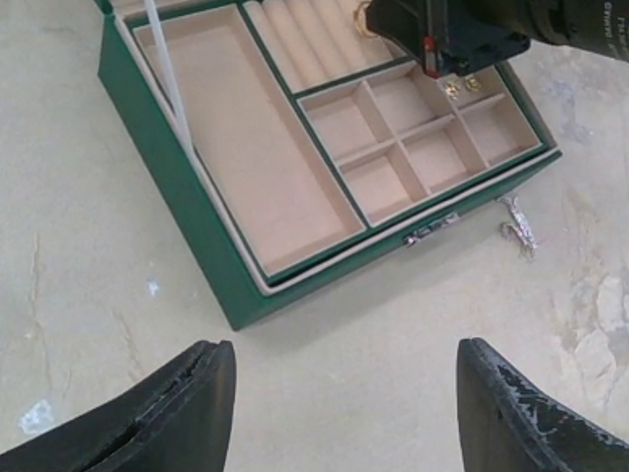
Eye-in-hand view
Q1. is the point at (125,331) nearer to camera compared to the point at (101,414)
A1. No

Q2. is the point at (394,127) nearer to camera compared to the point at (47,341)
A2. No

Q3. Length of the straight line joining the point at (101,414) and the point at (114,242)?
A3. About 29.6 centimetres, straight-line.

Q4. quick q: the point at (114,242) under 20 centimetres from the cam?
A4. No

